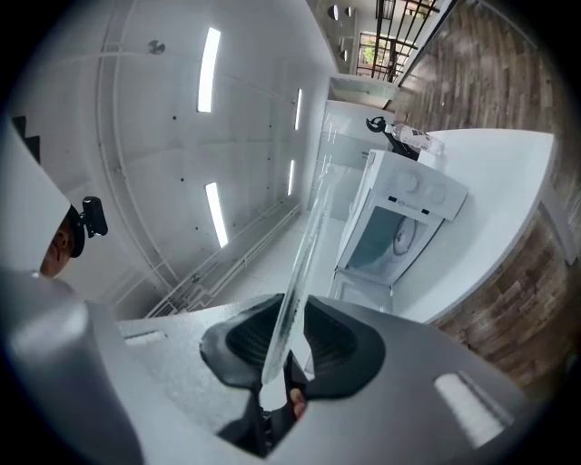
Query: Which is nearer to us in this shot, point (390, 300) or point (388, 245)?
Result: point (390, 300)
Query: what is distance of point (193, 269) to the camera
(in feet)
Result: 8.7
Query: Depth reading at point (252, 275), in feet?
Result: 10.8
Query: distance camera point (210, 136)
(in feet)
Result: 6.8
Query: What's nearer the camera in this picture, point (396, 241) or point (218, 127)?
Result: point (396, 241)
